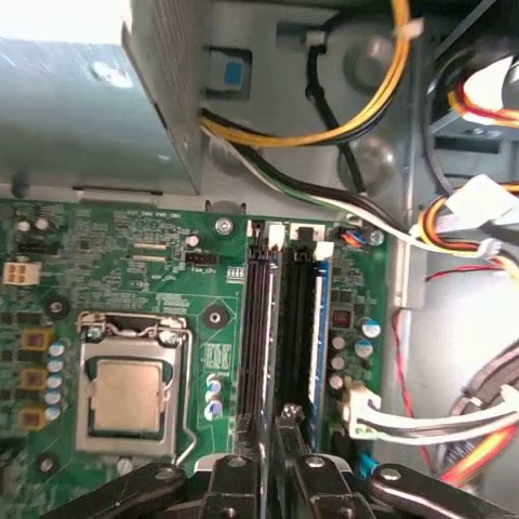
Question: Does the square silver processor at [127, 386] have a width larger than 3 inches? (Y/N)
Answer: N

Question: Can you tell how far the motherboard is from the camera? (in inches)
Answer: 8 inches

